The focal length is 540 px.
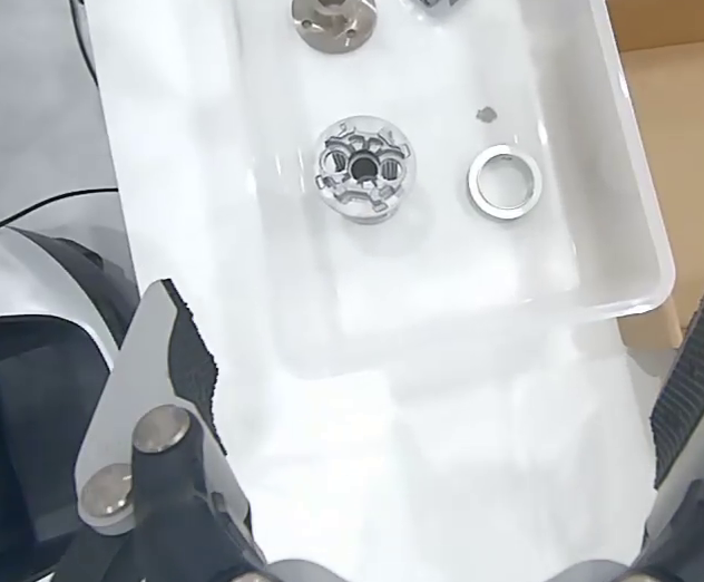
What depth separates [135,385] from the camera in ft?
0.34

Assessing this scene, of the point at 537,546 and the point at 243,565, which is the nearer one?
the point at 243,565

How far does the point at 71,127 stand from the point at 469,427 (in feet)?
3.31

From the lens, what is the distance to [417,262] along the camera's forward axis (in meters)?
0.34

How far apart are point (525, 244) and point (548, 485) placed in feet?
0.49

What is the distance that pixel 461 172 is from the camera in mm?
344

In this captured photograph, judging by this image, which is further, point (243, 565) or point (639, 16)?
point (639, 16)

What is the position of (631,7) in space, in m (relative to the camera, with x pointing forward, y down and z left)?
(0.299, -0.179, -0.173)

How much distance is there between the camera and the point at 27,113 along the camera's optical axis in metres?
1.08

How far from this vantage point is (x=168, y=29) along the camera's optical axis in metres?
0.36

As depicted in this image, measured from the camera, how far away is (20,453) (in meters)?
0.71

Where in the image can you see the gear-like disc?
(362,171)

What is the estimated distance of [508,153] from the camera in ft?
1.10

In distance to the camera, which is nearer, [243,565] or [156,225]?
[243,565]

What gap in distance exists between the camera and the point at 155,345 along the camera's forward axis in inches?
4.21

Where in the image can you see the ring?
(507,183)

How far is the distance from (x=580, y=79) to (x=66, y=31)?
1.11 m

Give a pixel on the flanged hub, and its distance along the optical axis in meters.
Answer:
(336, 13), 0.343 meters

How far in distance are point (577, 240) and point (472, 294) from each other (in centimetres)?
7.7

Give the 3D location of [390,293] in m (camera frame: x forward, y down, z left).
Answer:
(0.344, 0.005, -0.021)
